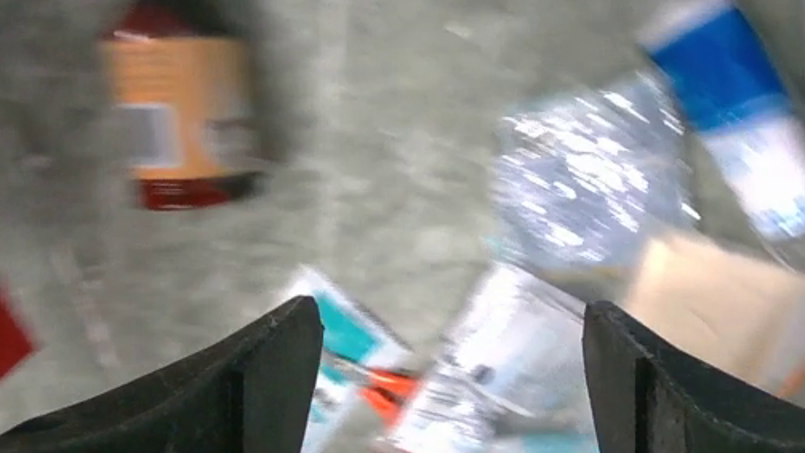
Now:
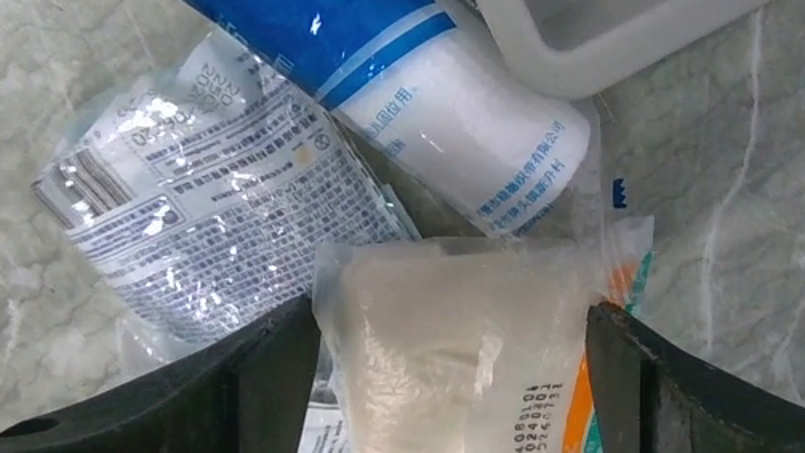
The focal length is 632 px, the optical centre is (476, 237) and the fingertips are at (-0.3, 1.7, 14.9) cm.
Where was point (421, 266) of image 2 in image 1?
[703, 252]
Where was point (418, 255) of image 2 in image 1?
[701, 244]
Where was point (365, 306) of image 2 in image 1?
[657, 269]
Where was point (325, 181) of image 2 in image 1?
[659, 176]
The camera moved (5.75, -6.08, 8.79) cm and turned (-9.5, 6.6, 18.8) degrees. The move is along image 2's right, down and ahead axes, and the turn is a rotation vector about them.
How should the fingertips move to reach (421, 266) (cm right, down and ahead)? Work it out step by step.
Match in image 1: (703, 252)
Lens distortion: small
With the camera's turn undone = (703, 252) rotated by (9.5, -6.6, -18.8) degrees = (604, 88)
Shift in x = 604 - 421 = 183 px
Pixels from centre = 604 - 476 = 128 px
Depth = (focal length * move right - pixels from centre * move ahead) / shift = (632 * 5.75 - 128 * 8.79) / 183 = (3634 - 1125.12) / 183 = 2508.88 / 183 = 13.7 cm
Right of the camera = (x - centre x) * depth / focal length = (421 - 476) * 13.7 / 632 = -1.2 cm
Down from the camera = (y - centre y) * depth / focal length = (266 - 237) * 13.7 / 632 = 0.6 cm
Offset = (right, down, depth) - fingertips = (-1.2, 0.6, 13.7) - (-0.3, 1.7, 14.9) = (-0.9, -1.1, -1.2) cm
Would closing now pinch that exact spot? maybe
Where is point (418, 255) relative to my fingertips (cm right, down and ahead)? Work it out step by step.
Match in image 1: (701, 244)
Lens distortion: small
With the camera's turn undone = (701, 244) rotated by (9.5, -6.6, -18.8) degrees = (600, 81)
Shift in x = 600 - 418 = 182 px
Pixels from centre = 600 - 476 = 124 px
Depth = (focal length * move right - pixels from centre * move ahead) / shift = (632 * 5.75 - 124 * 8.79) / 182 = (3634 - 1089.96) / 182 = 2544.04 / 182 = 14.0 cm
Right of the camera = (x - centre x) * depth / focal length = (418 - 476) * 14.0 / 632 = -1.3 cm
Down from the camera = (y - centre y) * depth / focal length = (255 - 237) * 14.0 / 632 = 0.4 cm
Offset = (right, down, depth) - fingertips = (-1.3, 0.4, 14.0) - (-0.3, 1.7, 14.9) = (-1.0, -1.3, -0.9) cm
Would closing now pinch that exact spot? maybe
